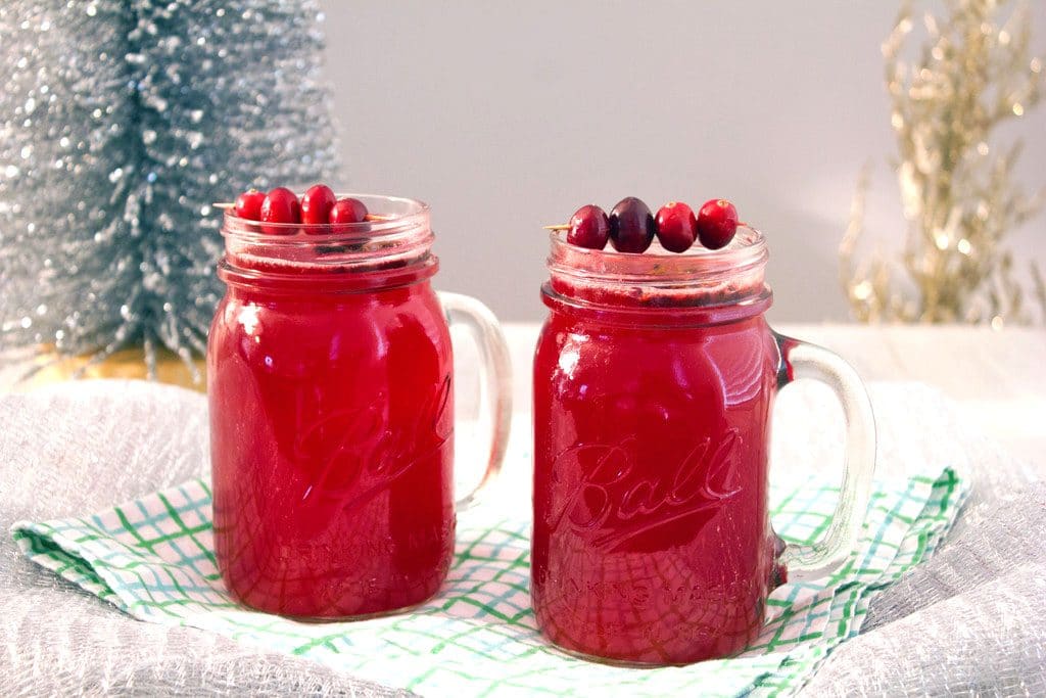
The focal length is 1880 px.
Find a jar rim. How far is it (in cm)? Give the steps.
Pixel: (659, 261)
Opposite edges: (549, 265), (768, 254)
Span in pixels = sqrt((768 - 549)^2 + (265 - 254)^2) = 219 px
Physical span ≈ 6.7 cm
Distance = focal length * physical span / span in pixels = 1880 * 6.7 / 219 = 57.5 cm
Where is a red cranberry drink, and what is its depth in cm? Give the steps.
Pixel: (669, 445)
Opposite edges: (663, 661), (672, 206)
Span in pixels = sqrt((672 - 663)^2 + (661 - 206)^2) = 455 px
Physical span ≈ 14.2 cm
Distance = focal length * physical span / span in pixels = 1880 * 14.2 / 455 = 58.7 cm
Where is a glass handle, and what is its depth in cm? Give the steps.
Pixel: (854, 461)
Opposite edges: (830, 352), (837, 567)
Span in pixels = sqrt((837 - 830)^2 + (567 - 352)^2) = 215 px
Physical span ≈ 7.0 cm
Distance = focal length * physical span / span in pixels = 1880 * 7.0 / 215 = 61.2 cm
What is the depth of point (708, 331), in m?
0.58
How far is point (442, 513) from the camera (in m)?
0.65
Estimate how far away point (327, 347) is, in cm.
60.5
